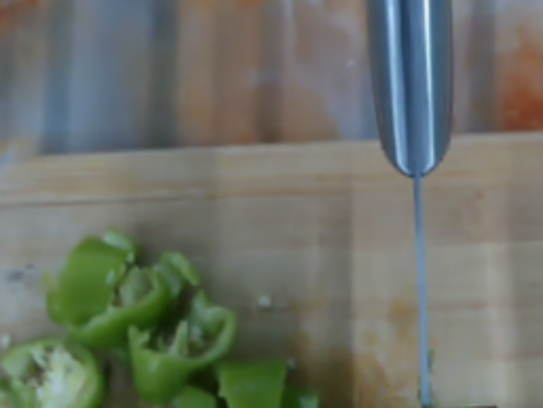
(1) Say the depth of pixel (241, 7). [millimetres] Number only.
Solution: 369
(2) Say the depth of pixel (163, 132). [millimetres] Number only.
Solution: 372
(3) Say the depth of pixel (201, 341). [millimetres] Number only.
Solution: 332
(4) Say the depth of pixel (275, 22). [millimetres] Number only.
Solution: 366
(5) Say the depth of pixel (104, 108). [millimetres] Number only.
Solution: 377
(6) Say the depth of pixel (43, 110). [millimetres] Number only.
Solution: 382
